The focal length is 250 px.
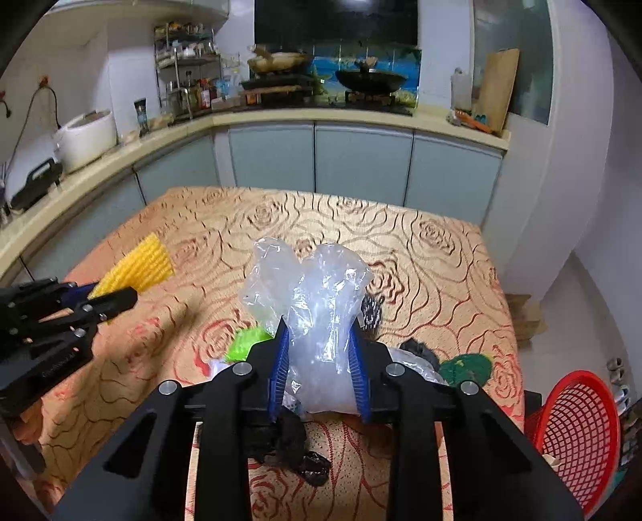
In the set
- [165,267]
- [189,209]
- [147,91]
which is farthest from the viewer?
[147,91]

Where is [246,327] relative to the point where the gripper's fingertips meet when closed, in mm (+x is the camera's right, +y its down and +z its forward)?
(-69, 23, 90)

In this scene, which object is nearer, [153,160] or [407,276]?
[407,276]

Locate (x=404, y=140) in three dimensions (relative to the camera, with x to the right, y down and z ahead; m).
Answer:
(0.305, -0.439, 0.770)

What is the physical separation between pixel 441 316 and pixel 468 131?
813 mm

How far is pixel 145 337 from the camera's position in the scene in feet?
0.66

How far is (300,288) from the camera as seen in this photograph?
13.1 centimetres

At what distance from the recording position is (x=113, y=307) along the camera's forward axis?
12.4 cm

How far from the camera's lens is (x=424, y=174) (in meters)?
0.83

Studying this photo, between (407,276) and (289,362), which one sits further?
(407,276)

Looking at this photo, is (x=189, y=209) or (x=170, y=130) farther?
(x=170, y=130)

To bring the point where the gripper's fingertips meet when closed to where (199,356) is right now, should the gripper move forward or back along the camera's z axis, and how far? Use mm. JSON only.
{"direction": "forward", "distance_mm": 63}

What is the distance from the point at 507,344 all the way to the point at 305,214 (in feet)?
1.06

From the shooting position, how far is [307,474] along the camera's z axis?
11.6 centimetres

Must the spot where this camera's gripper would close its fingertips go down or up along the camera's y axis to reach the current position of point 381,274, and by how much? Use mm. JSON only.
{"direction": "up", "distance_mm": 25}

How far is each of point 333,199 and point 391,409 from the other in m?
0.37

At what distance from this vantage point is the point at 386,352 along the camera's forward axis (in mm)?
90

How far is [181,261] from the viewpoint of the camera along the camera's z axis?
291 millimetres

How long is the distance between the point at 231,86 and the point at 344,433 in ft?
5.05

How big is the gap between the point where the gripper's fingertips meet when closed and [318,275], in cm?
3.0

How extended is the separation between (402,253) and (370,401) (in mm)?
258

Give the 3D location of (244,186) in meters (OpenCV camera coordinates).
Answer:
(-0.330, -0.342, 1.022)

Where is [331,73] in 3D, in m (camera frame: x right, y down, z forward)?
(0.067, -1.047, 1.062)

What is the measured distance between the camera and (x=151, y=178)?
0.61 m

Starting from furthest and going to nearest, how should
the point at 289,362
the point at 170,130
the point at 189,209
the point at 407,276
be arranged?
the point at 170,130, the point at 189,209, the point at 407,276, the point at 289,362

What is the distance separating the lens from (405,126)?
2.414 feet

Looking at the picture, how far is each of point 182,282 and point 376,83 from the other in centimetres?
100.2
